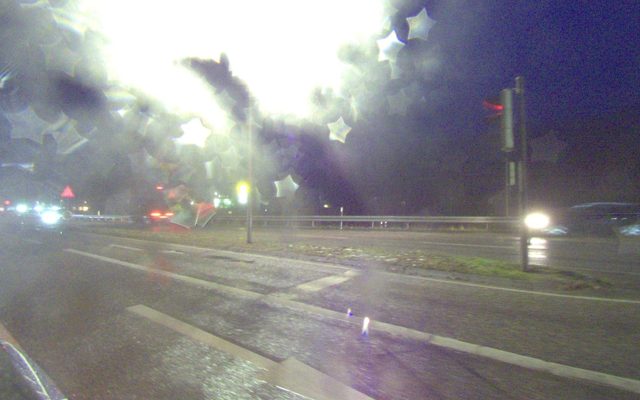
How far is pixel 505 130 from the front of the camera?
6.82m

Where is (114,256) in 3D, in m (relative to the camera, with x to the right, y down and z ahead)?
(-5.99, 1.61, 9.98)

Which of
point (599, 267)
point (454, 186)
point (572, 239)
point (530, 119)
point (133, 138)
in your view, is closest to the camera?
point (133, 138)

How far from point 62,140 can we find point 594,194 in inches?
1453

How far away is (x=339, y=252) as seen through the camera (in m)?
9.32

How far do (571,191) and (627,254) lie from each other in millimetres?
13840

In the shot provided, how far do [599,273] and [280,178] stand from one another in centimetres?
3970

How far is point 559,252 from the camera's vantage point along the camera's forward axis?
9.39 m

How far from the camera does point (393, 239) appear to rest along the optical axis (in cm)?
1371

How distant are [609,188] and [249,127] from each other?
2419 cm

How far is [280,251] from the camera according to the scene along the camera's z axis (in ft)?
32.2

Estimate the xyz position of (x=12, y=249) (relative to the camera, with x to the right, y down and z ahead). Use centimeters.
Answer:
(-1089, 170, 1206)

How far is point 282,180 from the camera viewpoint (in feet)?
147

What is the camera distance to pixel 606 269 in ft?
23.2

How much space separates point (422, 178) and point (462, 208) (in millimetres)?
51342

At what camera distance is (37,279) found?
23.0 ft

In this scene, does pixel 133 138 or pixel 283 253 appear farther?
pixel 283 253

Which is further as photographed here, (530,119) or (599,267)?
(599,267)

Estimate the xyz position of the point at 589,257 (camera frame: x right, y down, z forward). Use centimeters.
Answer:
(655, 137, 873)

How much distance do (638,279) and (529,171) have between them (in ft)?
8.18

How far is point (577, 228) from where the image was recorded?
14.4m

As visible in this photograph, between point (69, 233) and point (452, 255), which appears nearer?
point (452, 255)

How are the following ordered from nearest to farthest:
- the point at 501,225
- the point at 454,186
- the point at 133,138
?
the point at 133,138, the point at 501,225, the point at 454,186
